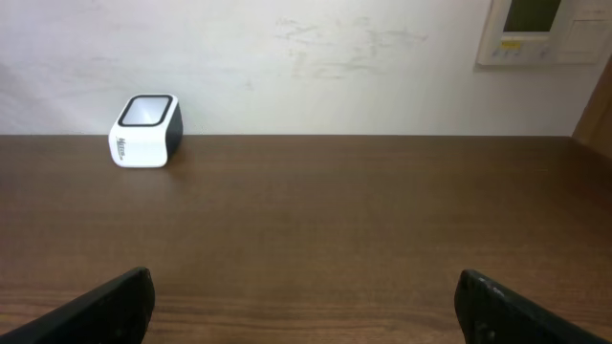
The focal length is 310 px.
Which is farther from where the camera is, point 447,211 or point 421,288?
point 447,211

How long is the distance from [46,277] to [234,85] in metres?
0.407

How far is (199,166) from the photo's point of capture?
51.3cm

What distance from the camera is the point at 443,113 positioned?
2.013ft

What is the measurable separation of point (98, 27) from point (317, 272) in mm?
557

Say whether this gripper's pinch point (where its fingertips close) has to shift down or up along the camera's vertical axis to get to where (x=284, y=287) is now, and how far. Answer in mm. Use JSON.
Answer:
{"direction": "down", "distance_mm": 78}

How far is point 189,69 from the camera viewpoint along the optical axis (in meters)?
0.570

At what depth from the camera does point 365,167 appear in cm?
51.2

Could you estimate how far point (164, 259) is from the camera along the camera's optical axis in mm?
331

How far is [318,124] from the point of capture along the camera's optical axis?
62.4 cm

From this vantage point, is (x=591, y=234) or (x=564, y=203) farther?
(x=564, y=203)

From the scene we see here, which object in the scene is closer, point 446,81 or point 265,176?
point 265,176

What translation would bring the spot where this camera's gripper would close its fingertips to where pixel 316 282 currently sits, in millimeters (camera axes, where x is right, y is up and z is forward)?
(13, -75, 211)

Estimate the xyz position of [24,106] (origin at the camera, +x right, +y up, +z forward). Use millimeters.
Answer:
(-546, 126, 601)

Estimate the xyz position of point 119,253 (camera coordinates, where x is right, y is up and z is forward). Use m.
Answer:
(-0.202, -0.091, 0.338)

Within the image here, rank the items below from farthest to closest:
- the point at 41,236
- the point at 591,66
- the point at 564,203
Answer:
1. the point at 591,66
2. the point at 564,203
3. the point at 41,236

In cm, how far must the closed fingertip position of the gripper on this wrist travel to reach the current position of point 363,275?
23.8

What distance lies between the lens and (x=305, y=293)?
0.293 meters

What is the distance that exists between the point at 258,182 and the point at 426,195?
24.5 cm

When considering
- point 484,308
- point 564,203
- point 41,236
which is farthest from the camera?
point 564,203

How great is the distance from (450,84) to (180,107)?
523mm

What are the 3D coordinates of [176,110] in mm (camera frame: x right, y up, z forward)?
(-222, 106, 542)

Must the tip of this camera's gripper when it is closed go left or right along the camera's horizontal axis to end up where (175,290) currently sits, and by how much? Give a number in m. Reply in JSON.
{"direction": "left", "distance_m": 0.122}

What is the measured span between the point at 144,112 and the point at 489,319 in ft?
1.826

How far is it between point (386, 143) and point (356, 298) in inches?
14.61

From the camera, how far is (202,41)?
0.547m

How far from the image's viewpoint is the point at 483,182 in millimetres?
473
